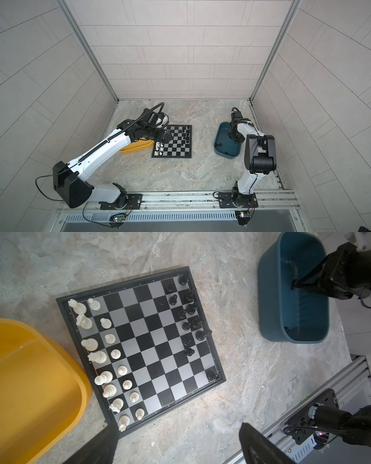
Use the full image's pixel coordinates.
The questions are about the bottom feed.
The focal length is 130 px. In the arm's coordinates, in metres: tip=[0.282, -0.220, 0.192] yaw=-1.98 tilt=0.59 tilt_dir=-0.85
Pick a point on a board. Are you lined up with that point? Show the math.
Board: at (140, 352)
Going straight down, the gripper lands at: (154, 389)
Gap right in the picture ≈ -0.027 m
Gap up in the picture ≈ 0.067 m
Picture right, in the arm's axes = (cos(yaw), sin(yaw)) = (cos(-1.98), sin(-1.98)) = (-0.398, -0.917)
Picture up, in the arm's axes = (-sin(yaw), cos(yaw)) = (0.917, -0.398)
Move = gap right · picture right + gap up · picture up = -0.027 · (-0.398, -0.917) + 0.067 · (0.917, -0.398) = (0.072, -0.002) m
Target = tip + move = (0.282, -0.220) + (0.072, -0.002) = (0.354, -0.222) m
Length of the move = √(0.072² + (-0.002)²) = 0.072 m
Lined up (within 0.02 m)? 0.072 ≥ 0.02, so no
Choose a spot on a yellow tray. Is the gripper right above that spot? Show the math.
Yellow tray: at (40, 392)
Going straight down, the gripper lands at: (154, 389)
Gap right in the picture ≈ -0.189 m
Gap up in the picture ≈ 0.002 m
Picture right, in the arm's axes = (cos(yaw), sin(yaw)) = (cos(-1.98), sin(-1.98)) = (-0.398, -0.917)
Picture up, in the arm's axes = (-sin(yaw), cos(yaw)) = (0.917, -0.398)
Move = gap right · picture right + gap up · picture up = -0.189 · (-0.398, -0.917) + 0.002 · (0.917, -0.398) = (0.077, 0.173) m
Target = tip + move = (0.282, -0.220) + (0.077, 0.173) = (0.359, -0.047) m
Length of the move = √(0.077² + 0.173²) = 0.189 m
Lined up (within 0.02 m)? 0.189 ≥ 0.02, so no
